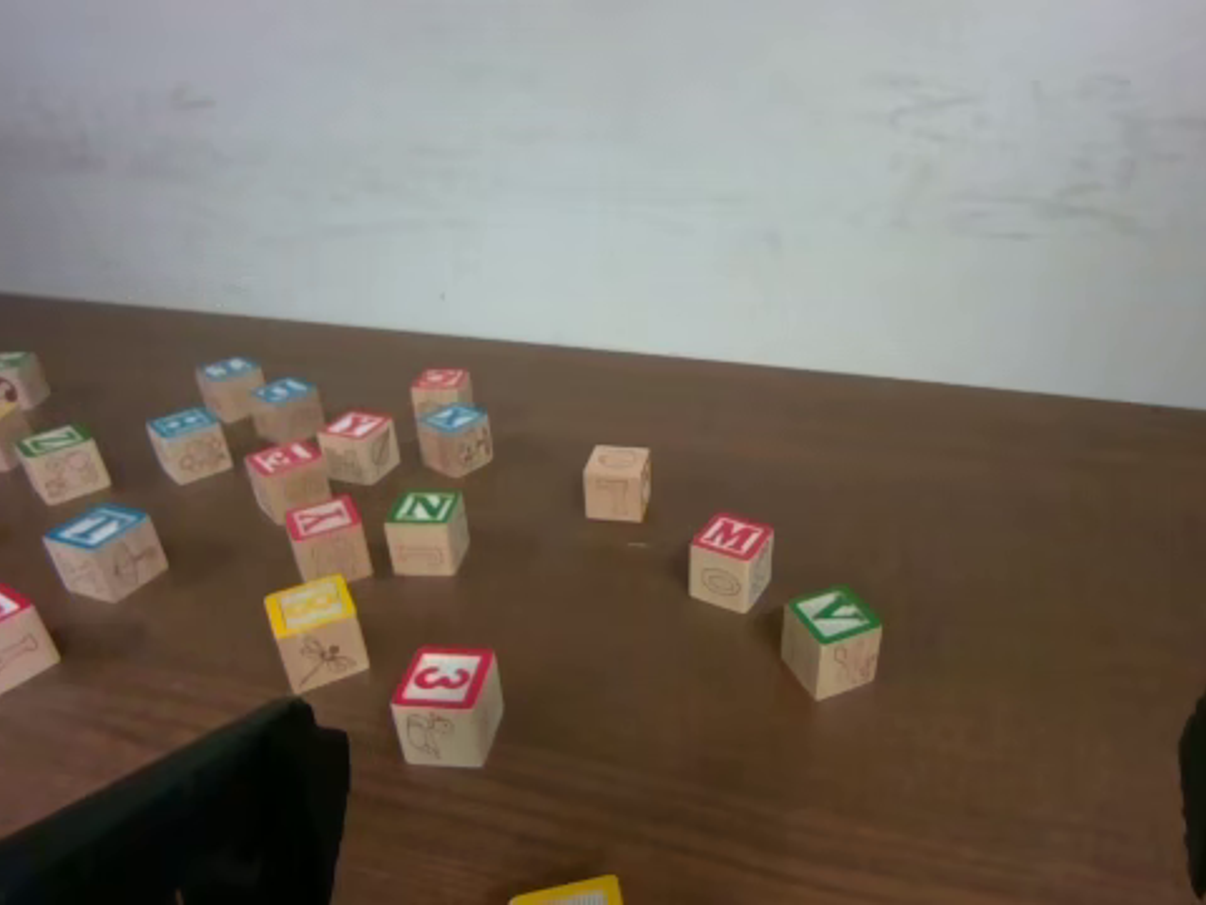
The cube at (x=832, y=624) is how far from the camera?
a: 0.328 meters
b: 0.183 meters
a
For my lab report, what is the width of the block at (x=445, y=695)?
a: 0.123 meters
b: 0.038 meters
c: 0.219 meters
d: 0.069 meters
b
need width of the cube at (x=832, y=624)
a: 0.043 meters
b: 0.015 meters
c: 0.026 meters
a
